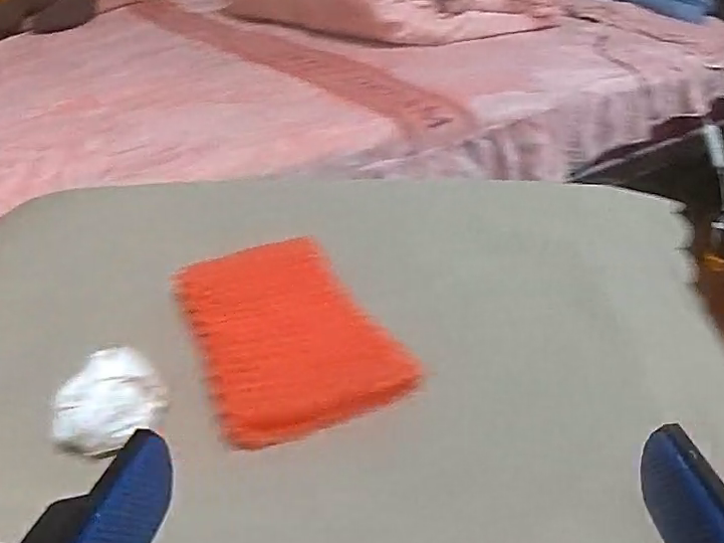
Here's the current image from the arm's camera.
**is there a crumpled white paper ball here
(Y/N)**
Y

